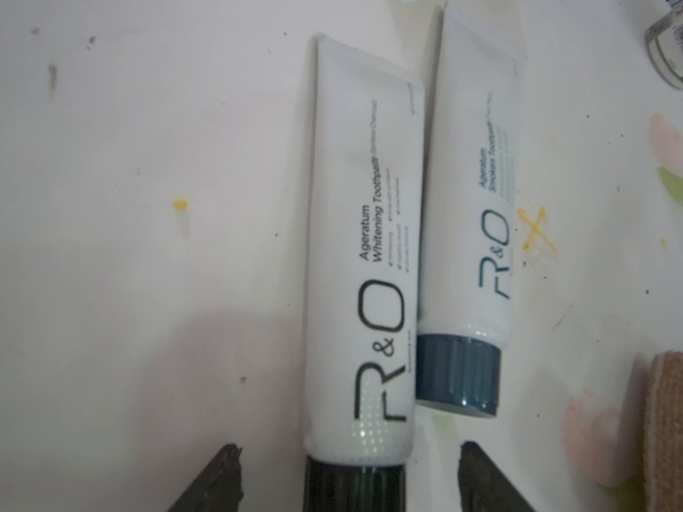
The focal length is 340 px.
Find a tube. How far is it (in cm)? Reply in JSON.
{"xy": [369, 135], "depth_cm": 12.0}
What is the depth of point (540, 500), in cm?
13.1
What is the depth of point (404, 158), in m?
0.12
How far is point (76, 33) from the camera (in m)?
0.10
